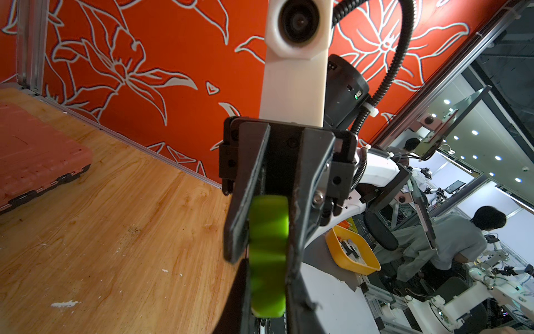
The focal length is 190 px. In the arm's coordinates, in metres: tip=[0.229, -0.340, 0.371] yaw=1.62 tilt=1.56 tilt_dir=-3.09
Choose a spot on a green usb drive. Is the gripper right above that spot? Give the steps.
Green usb drive: pixel (268, 248)
Going straight down, the gripper lands at: (270, 267)
Offset right in the picture: about -0.009 m
Offset up in the picture: about -0.005 m, after correcting for the viewing angle (in raw pixels, the point is above the landing spot)
Picture right, in the arm's axes = (cos(yaw), sin(yaw)) = (cos(1.62), sin(1.62)) = (-0.049, 0.999)
Picture up, in the arm's axes = (-sin(yaw), cos(yaw)) = (-0.999, -0.049)
Move = offset right * picture right + offset up * picture up = -0.009 * (-0.049, 0.999) + (-0.005) * (-0.999, -0.049) = (0.005, -0.009) m
New position = tip + move = (0.229, -0.340) + (0.005, -0.009) = (0.234, -0.349) m
Distance to move = sqrt(0.005^2 + (-0.009)^2) = 0.010 m
Lined up (within 0.02 m)? 0.010 < 0.02, so yes
